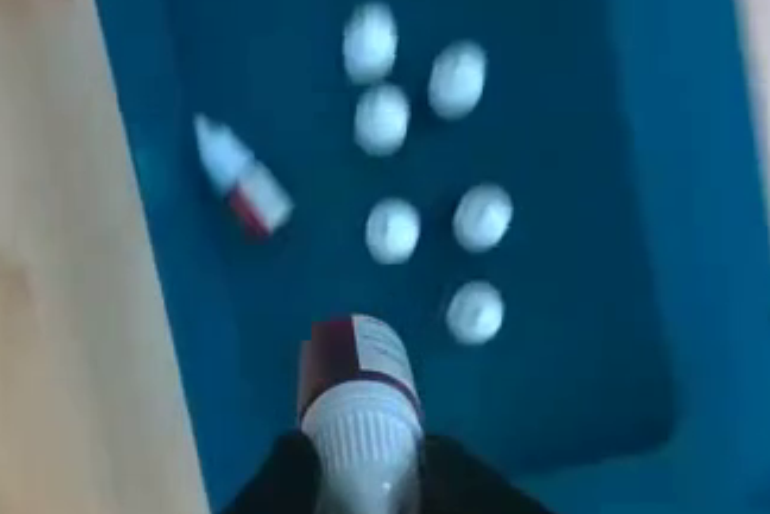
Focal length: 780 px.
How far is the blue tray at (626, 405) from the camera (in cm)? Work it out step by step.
Physical span: about 22.6 cm
Edge pixels: (161, 269), (757, 175)
Span in the image = sqrt((757 - 161)^2 + (269 - 175)^2) = 603 px
Distance = focal length * physical span / span in the image = 780 * 22.6 / 603 = 29.2 cm
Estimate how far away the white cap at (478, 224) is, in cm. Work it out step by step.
Physical span: about 2.7 cm
Edge pixels: (466, 250), (498, 186)
Span in the image = sqrt((498 - 466)^2 + (250 - 186)^2) = 72 px
Distance = focal length * physical span / span in the image = 780 * 2.7 / 72 = 29.2 cm
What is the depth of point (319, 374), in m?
0.12
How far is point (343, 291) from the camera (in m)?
0.30
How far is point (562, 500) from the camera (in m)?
0.30
